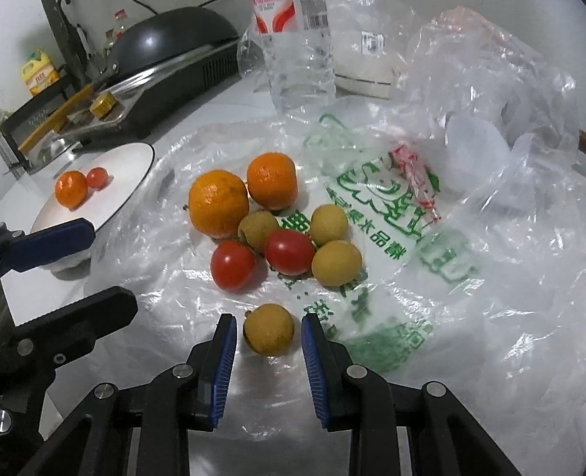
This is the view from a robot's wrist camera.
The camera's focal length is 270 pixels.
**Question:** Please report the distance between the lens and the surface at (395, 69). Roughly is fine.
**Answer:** Around 0.26 meters.

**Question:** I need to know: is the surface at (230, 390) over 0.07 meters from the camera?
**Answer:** yes

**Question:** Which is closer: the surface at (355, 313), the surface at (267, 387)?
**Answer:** The surface at (267, 387) is nearer.

